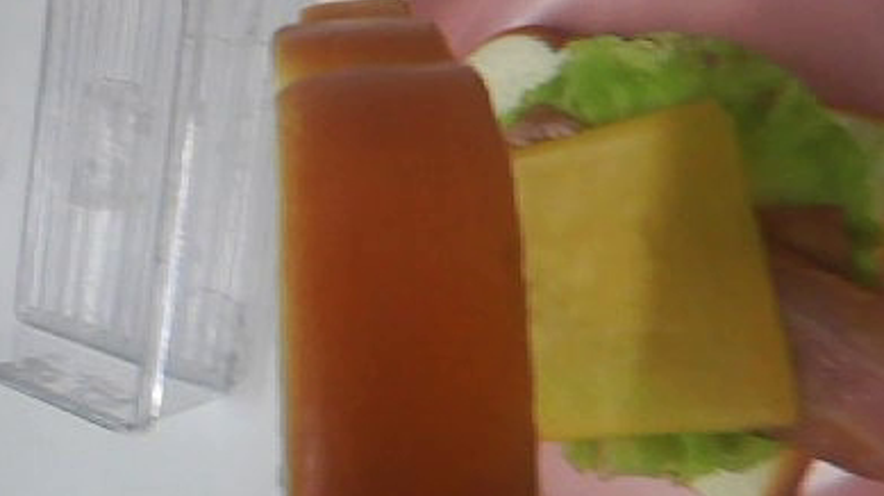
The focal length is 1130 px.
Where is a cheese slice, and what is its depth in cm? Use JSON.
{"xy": [648, 290], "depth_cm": 28.0}
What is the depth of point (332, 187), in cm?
8.5
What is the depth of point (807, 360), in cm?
26.6
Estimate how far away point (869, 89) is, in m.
0.28
